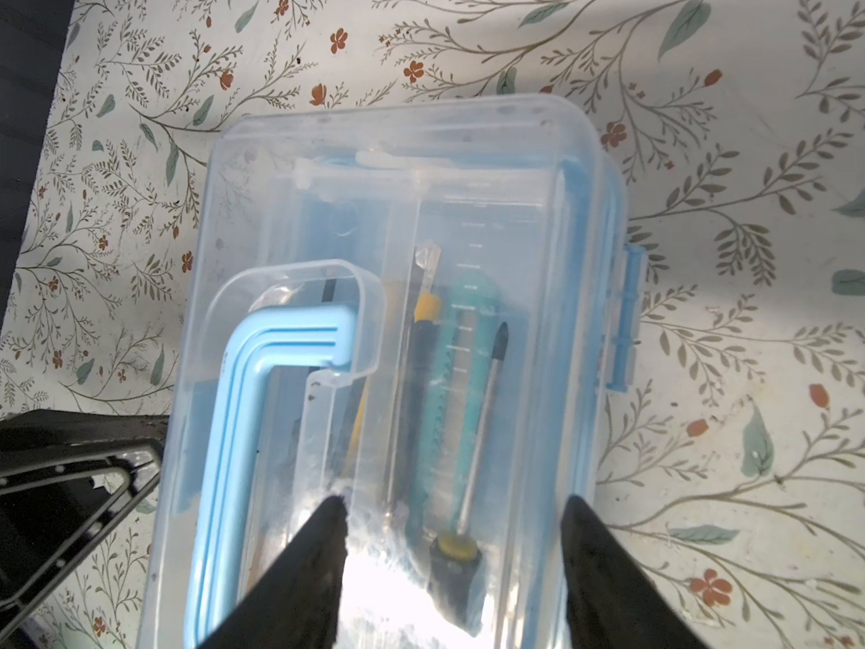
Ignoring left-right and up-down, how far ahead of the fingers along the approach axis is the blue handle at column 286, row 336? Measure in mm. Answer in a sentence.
Only counting the approach direction, the blue handle at column 286, row 336 is forward of the fingertip plane by 44 mm.
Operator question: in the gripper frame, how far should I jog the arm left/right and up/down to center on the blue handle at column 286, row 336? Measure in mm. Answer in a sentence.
It's 52 mm left and 22 mm up in the gripper's frame.
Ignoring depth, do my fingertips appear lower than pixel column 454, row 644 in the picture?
No.
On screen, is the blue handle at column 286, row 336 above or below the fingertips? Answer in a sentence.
The blue handle at column 286, row 336 appears above the fingertips in the image.
